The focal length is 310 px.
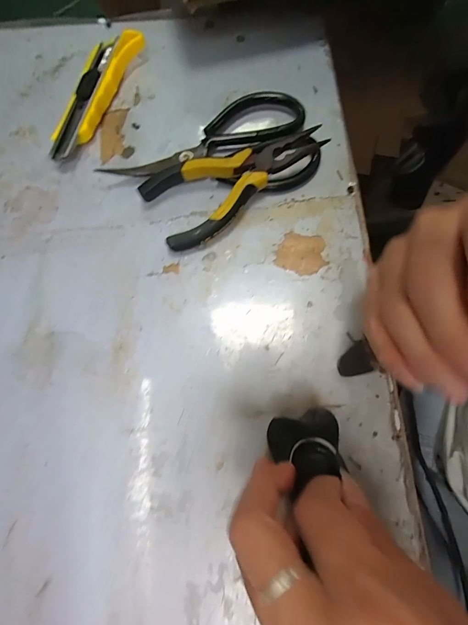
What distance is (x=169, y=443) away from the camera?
0.22 metres

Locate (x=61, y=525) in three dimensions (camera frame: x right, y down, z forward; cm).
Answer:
(-11.6, 14.3, 21.0)

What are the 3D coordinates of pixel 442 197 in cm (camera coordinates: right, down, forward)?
(75.8, -41.6, 113.6)

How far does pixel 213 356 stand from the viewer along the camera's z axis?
0.783 ft

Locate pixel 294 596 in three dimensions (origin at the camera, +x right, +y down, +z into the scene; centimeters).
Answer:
(2.3, 10.5, 11.6)

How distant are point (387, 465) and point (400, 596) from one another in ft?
0.39

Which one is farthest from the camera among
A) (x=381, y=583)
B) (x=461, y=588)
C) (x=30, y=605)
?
(x=461, y=588)

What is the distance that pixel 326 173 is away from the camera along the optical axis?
27.6 centimetres

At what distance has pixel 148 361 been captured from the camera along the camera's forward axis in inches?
9.38

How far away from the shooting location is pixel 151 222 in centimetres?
27.0

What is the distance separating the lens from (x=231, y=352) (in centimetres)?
23.9

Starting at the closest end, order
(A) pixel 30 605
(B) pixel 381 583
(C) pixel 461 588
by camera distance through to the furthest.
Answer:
1. (B) pixel 381 583
2. (A) pixel 30 605
3. (C) pixel 461 588

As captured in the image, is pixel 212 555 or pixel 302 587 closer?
pixel 302 587

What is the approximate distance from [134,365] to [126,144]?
0.676ft

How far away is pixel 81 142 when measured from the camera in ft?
0.95

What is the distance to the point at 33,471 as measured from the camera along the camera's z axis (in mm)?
218

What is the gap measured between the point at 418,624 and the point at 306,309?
0.18 m

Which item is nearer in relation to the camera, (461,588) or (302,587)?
(302,587)

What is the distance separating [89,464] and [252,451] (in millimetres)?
115

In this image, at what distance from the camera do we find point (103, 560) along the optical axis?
0.672 ft

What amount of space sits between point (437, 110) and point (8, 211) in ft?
3.81

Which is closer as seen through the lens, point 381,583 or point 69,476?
point 381,583

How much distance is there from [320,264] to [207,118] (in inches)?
7.04
